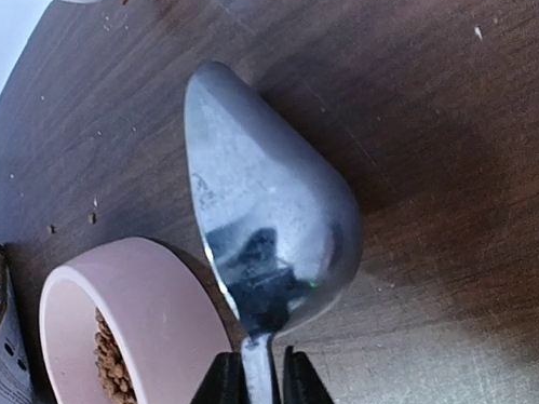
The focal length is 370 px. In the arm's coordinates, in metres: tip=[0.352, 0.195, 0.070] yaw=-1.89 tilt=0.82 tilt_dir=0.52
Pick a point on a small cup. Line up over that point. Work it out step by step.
Small cup: at (159, 313)
Spot straight below the gripper: (351, 314)
Error right in the image ≈ -0.084 m
Error up in the image ≈ -0.007 m
Image right, in the arm's axes = (cos(yaw), sin(yaw)) = (cos(-1.89), sin(-1.89)) = (-0.314, -0.949)
Image up, in the arm's axes = (-sin(yaw), cos(yaw)) = (0.949, -0.314)
Move = error right * image right + error up * image up = -0.084 * (-0.314, -0.949) + (-0.007) * (0.949, -0.314) = (0.020, 0.082) m
New position = tip + move = (0.352, 0.195) + (0.020, 0.082) = (0.372, 0.277) m
Distance to move = sqrt(0.020^2 + 0.082^2) = 0.084 m
Lined up before moving (within 0.02 m)? 0.084 >= 0.02, so no
